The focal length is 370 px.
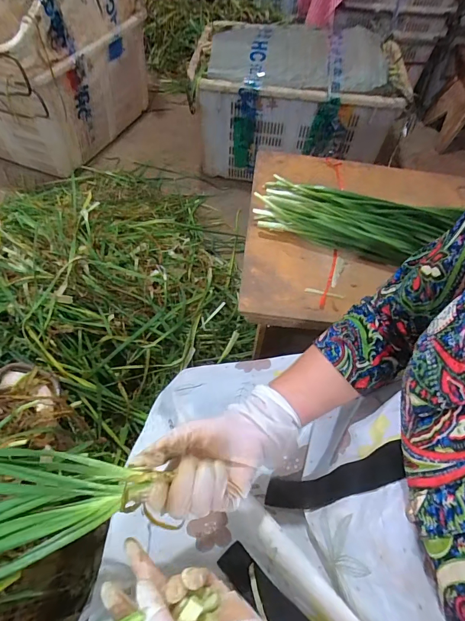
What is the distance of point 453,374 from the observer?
0.749 ft

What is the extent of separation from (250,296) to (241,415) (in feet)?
0.798

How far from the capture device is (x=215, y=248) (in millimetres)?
1168

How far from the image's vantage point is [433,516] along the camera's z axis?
223 millimetres

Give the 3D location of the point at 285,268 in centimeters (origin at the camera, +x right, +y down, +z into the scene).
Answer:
(8.5, -6.7, 59.9)

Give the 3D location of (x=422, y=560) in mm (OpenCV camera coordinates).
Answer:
(132, 173, 259)

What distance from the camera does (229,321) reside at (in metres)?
0.989

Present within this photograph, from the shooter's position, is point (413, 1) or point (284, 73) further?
point (413, 1)

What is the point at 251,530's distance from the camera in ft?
1.305

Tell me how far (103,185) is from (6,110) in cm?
32.1

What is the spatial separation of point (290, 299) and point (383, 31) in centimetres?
136.2

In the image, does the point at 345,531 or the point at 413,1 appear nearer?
the point at 345,531

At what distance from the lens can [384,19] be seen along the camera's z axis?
4.454ft

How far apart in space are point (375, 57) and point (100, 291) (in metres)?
1.196

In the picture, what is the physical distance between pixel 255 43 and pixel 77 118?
58.5 centimetres

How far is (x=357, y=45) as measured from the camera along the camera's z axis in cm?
120.8

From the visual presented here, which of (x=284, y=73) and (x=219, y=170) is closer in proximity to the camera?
(x=284, y=73)

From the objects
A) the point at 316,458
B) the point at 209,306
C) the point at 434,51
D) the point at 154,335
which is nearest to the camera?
the point at 316,458

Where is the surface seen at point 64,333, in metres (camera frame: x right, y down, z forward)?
(-0.365, 0.051, 0.813)

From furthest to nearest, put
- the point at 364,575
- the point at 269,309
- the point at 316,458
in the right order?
the point at 269,309
the point at 316,458
the point at 364,575

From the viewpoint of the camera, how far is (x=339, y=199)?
0.611 meters

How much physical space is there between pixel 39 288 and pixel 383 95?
1.057m

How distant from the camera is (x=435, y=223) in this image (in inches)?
23.84
